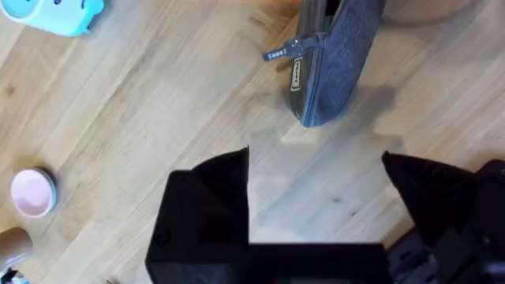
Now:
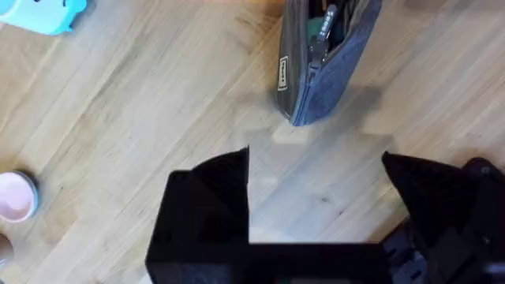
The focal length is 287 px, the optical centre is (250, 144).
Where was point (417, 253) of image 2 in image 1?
[431, 256]
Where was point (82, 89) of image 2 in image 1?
[99, 89]
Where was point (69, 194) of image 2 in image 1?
[86, 191]
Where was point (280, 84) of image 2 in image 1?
[293, 84]
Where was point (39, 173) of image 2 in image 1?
[58, 170]
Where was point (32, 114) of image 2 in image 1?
[51, 113]
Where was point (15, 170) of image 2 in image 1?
[35, 167]
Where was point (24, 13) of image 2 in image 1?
[45, 15]
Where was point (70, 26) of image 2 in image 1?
[88, 27]
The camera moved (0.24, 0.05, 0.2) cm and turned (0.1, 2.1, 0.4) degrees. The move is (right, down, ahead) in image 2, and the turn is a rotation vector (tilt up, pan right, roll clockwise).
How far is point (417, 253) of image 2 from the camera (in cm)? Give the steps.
Match in image 1: (431, 256)
Lens distortion: small
With the camera's turn undone = (431, 256) rotated by (-0.1, -2.1, -0.4) degrees = (417, 253)
Shift in x = 417 - 417 = 0 px, too small to triangulate
Depth by eye ≈ 35.7 cm
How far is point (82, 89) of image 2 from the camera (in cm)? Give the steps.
Match in image 1: (99, 89)
Lens distortion: small
With the camera's turn undone = (99, 89) rotated by (-0.1, -2.1, -0.4) degrees = (85, 90)
Shift in x = 85 - 82 = 3 px, too small to triangulate
Depth by eye ≈ 42.3 cm
